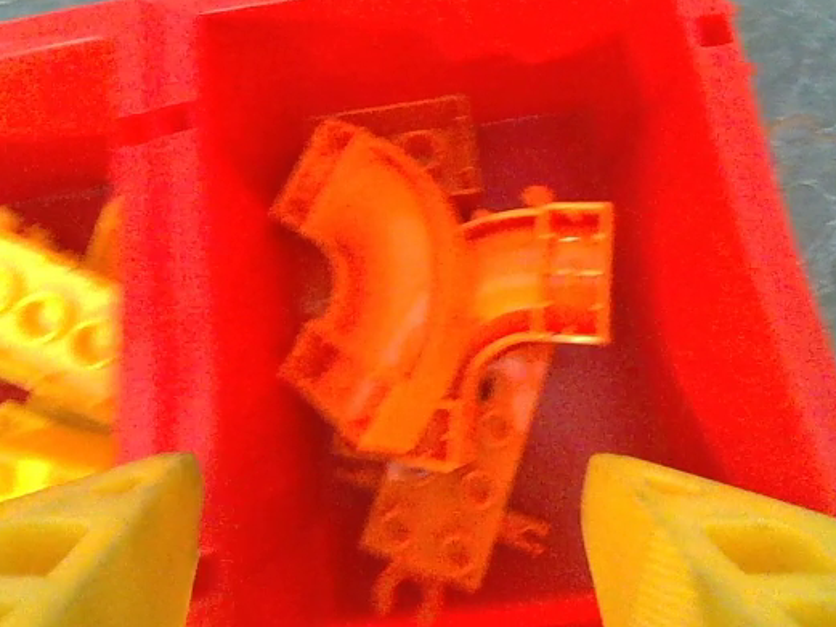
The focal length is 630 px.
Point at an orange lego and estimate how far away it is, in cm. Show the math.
Position in the image: (376, 360)
Endpoints: (364, 130), (381, 450)
Apparent size = √((381 − 364)² + (450 − 130)²) = 320 px
Actual size ≈ 8.0 cm
Distance from the camera = focal length × actual size ÷ apparent size = 630 × 8.0 ÷ 320 = 15.8 cm
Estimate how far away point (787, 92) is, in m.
0.199
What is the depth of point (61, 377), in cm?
16.5
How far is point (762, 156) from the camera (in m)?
0.117
